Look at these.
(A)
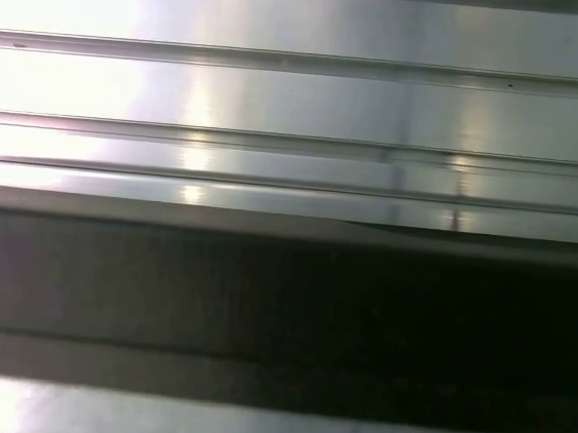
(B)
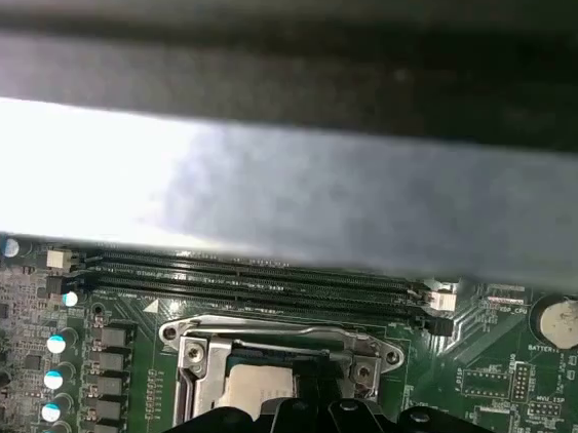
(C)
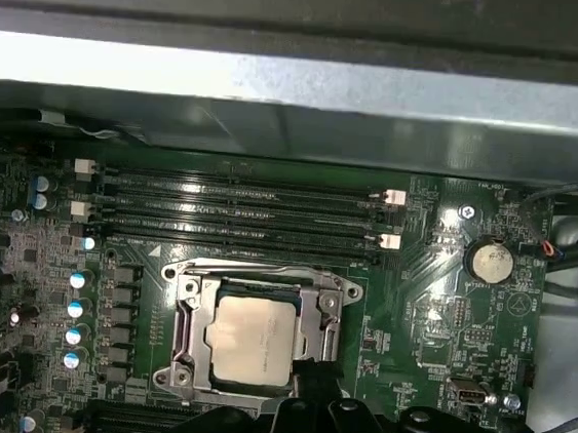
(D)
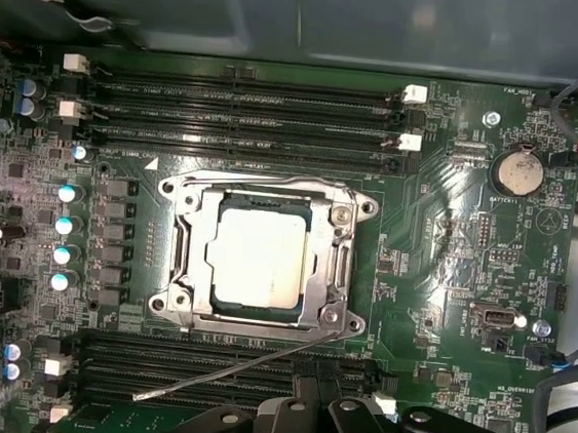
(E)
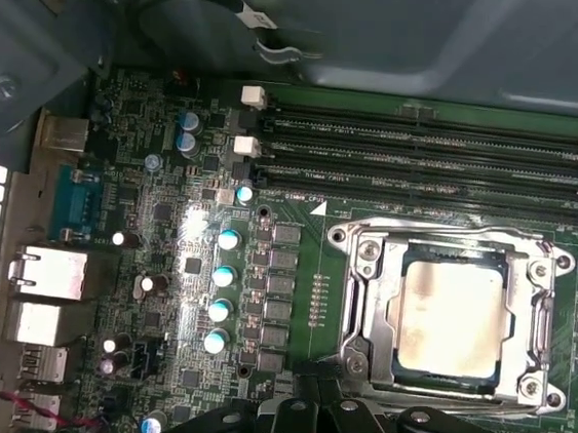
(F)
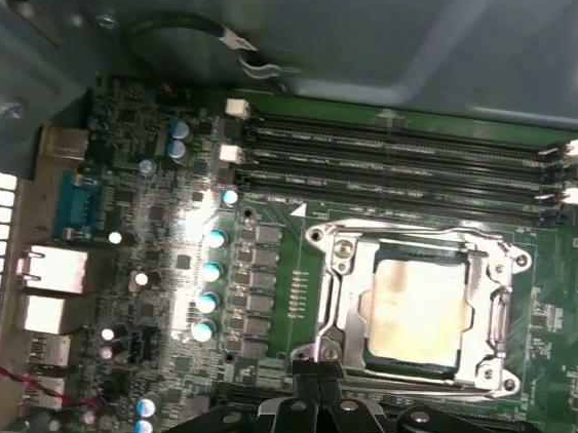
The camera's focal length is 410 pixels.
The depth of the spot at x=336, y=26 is 137 millimetres.
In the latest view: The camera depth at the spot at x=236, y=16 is 140 millimetres.
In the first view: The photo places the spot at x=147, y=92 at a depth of 193 millimetres.
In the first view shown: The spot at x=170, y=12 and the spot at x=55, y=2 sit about 54 millimetres from each other.
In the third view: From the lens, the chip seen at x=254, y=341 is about 203 millimetres away.
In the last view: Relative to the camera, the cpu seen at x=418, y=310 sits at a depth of 177 millimetres.
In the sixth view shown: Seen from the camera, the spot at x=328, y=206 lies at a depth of 189 millimetres.
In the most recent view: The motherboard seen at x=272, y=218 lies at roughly 190 millimetres from the camera.
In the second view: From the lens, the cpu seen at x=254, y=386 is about 165 millimetres away.
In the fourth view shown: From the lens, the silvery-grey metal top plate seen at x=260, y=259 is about 186 millimetres away.
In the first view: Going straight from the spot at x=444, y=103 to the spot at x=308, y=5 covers 78 millimetres.
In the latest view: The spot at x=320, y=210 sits 190 millimetres from the camera.
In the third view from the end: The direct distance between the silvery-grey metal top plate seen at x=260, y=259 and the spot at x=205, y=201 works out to 37 millimetres.
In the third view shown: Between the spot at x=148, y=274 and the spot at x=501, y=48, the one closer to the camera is the spot at x=501, y=48.
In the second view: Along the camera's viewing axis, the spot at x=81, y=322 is 176 millimetres out.
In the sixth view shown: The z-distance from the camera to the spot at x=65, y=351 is 173 millimetres.
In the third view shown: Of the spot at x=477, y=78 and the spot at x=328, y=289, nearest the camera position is the spot at x=477, y=78.
